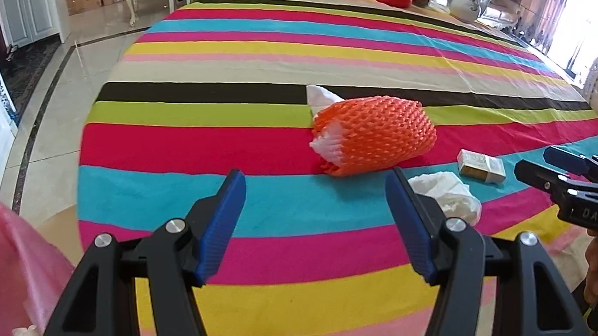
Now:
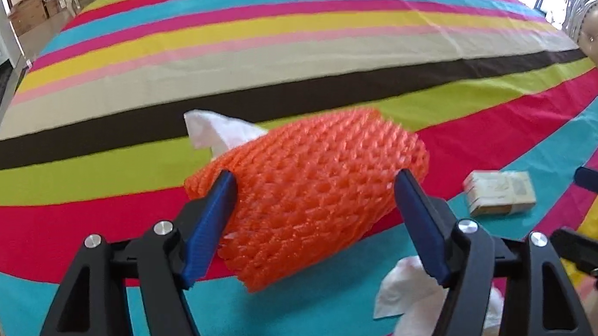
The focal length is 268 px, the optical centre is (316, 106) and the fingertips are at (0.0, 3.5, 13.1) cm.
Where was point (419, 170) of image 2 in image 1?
[431, 142]
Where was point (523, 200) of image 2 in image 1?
[495, 172]
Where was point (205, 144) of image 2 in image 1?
[316, 103]
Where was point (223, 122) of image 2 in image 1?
[328, 93]
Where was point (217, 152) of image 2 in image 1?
[326, 106]
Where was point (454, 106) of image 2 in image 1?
[459, 118]
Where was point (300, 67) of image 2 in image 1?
[363, 80]
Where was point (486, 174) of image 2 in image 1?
[472, 152]
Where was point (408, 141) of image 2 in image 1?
[429, 125]
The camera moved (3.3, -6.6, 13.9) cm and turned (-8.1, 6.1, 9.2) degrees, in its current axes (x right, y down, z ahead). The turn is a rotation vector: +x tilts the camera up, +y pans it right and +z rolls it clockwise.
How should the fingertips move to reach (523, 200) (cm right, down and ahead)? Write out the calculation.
Match in image 1: (495, 172)
Lens distortion: too large to triangulate
Depth ≈ 15.3 cm
Right of the camera ≈ 16.2 cm
Down from the camera ≈ 7.3 cm
From the fingertips = (right, down, depth) - fingertips = (16.2, 7.3, 15.3) - (0.0, 3.5, 13.1) = (16.2, 3.8, 2.2) cm
Would the fingertips close on that exact spot? no
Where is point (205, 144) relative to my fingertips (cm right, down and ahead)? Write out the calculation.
Match in image 1: (316, 103)
Lens distortion: too large to triangulate
Depth ≈ 14.4 cm
Right of the camera ≈ -6.3 cm
Down from the camera ≈ 2.2 cm
From the fingertips = (right, down, depth) - fingertips = (-6.3, 2.2, 14.4) - (0.0, 3.5, 13.1) = (-6.3, -1.3, 1.3) cm
Would the fingertips close on that exact spot? no
